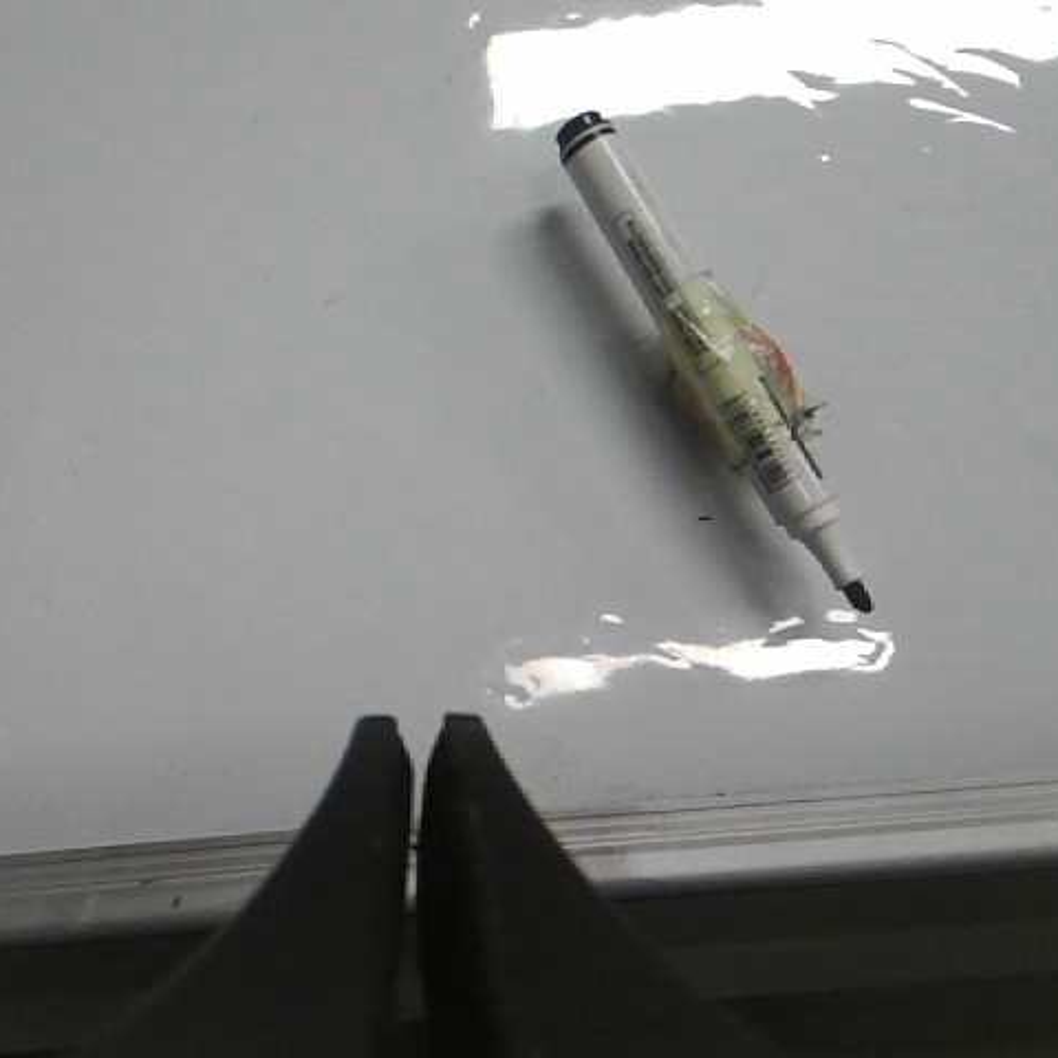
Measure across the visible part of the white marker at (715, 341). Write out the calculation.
Physical size ≈ 13.0 cm
Edge pixels: (577, 118), (861, 577)
Apparent size = √((861 - 577)² + (577 - 118)²) = 540 px
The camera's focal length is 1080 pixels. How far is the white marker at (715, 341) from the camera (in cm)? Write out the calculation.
Distance from the camera = focal length × physical size / apparent size = 1080 × 13.0 / 540 = 26.0 cm
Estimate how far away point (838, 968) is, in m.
0.266
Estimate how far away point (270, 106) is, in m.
0.301
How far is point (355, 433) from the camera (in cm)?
27.8
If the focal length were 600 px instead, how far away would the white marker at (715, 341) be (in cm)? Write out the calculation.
Distance from the camera = focal length × physical size / apparent size = 600 × 13.0 / 540 = 14.4 cm
